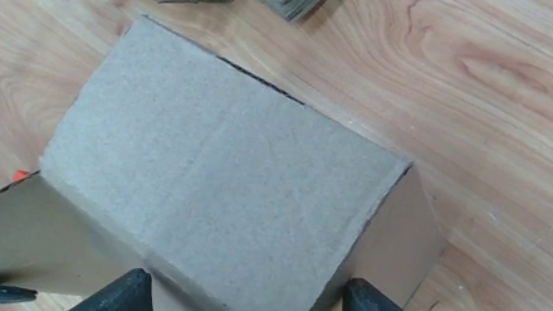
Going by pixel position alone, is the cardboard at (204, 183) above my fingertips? Yes.
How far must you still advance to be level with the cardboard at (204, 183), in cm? Looks like 1.4cm.
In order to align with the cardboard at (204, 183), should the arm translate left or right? The cardboard at (204, 183)? left.
